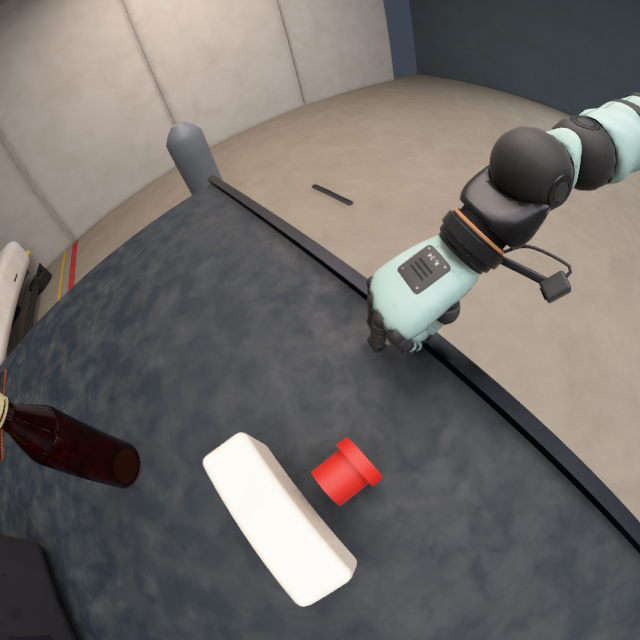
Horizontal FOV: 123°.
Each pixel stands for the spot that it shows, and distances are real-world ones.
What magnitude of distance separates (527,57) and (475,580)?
20.477ft

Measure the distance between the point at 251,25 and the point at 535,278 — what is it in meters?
4.774

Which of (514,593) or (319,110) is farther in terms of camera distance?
(319,110)

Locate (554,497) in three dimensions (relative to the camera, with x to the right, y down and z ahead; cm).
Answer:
(24.7, 18.7, 20.5)

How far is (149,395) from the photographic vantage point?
377 millimetres

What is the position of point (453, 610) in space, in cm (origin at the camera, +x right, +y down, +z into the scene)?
(12.9, 28.0, 16.8)

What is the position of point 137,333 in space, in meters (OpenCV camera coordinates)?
(-0.318, 0.024, 0.454)

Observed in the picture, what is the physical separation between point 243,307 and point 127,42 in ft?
13.708

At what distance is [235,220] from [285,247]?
16.9 centimetres

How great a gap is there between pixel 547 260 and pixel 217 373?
184.9 centimetres

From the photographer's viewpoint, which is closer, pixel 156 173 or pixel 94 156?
pixel 94 156

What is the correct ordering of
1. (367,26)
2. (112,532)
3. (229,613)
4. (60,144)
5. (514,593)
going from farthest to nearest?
1. (367,26)
2. (60,144)
3. (112,532)
4. (229,613)
5. (514,593)

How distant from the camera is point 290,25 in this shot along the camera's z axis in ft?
9.295

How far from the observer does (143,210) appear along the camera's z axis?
9.192 ft

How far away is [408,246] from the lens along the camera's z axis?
164.1 cm

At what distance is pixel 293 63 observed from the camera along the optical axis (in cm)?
332.6

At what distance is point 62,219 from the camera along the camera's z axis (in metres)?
2.738

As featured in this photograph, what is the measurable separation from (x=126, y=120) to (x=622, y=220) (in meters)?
5.298

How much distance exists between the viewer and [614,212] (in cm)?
150.9

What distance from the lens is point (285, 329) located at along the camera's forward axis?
39.7 cm

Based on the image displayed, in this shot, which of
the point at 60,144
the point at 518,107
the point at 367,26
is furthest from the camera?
the point at 367,26

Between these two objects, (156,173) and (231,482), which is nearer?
(231,482)

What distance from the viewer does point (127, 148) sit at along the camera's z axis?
2825 millimetres
